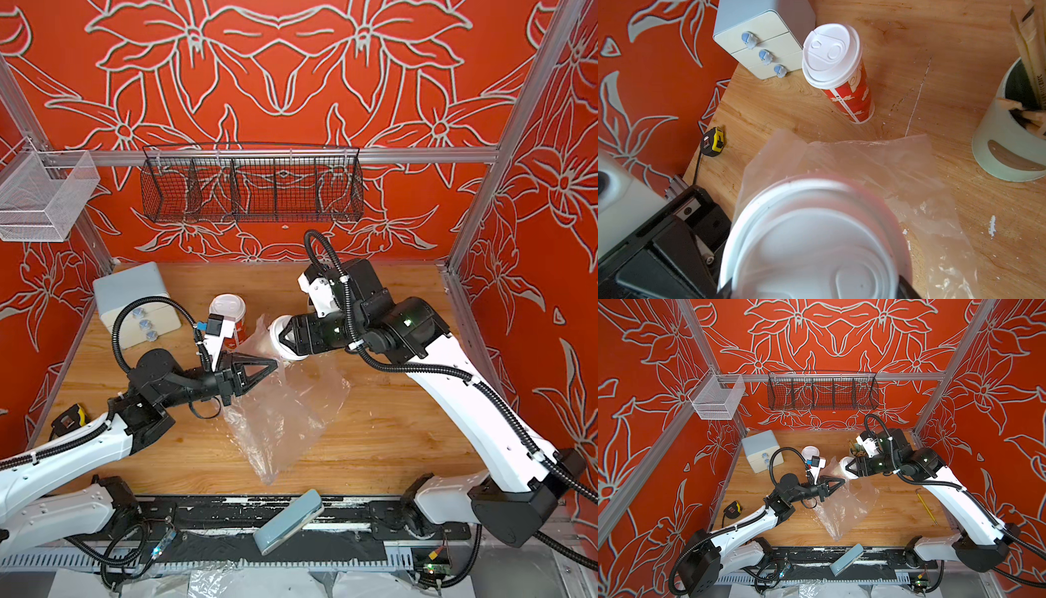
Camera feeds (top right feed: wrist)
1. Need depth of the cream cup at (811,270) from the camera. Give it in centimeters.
9.1 centimetres
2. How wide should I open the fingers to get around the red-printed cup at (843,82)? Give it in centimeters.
8.5 centimetres
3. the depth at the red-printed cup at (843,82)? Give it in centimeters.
29.6 centimetres
